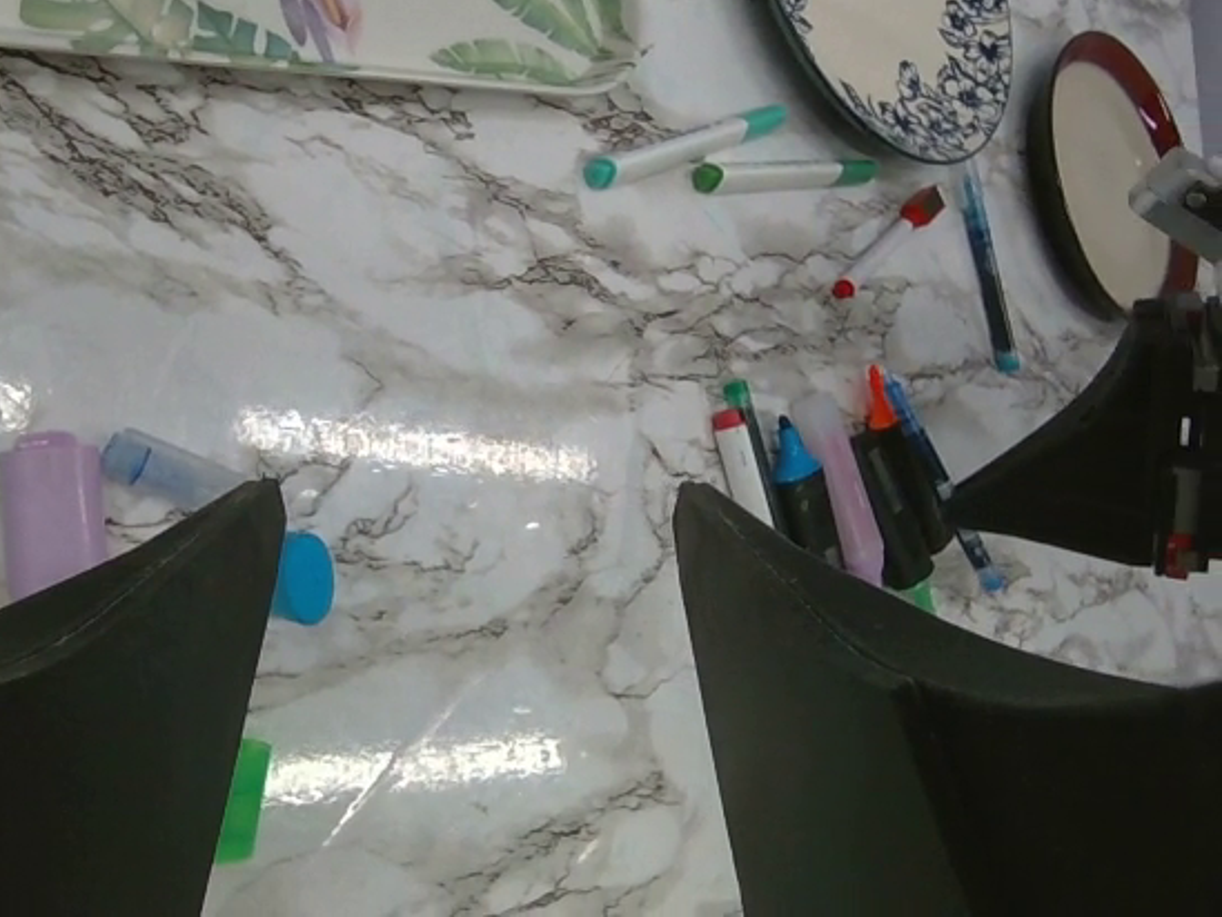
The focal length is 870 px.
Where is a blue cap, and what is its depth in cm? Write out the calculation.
Pixel: (303, 593)
Endpoints: (299, 621), (314, 535)
Size in pixels = √((314 − 299)² + (621 − 535)²) = 87 px
Real size ≈ 2.4 cm
Depth = focal length × real size ÷ size in pixels = 870 × 2.4 ÷ 87 = 24.0 cm
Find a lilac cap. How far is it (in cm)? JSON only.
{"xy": [52, 488], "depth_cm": 22.4}
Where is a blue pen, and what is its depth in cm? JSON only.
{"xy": [893, 388], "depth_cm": 42.7}
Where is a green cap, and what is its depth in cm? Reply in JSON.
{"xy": [254, 784], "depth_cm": 24.6}
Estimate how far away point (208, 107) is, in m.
0.274
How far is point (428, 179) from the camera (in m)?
0.314
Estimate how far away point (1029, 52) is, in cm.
57.1
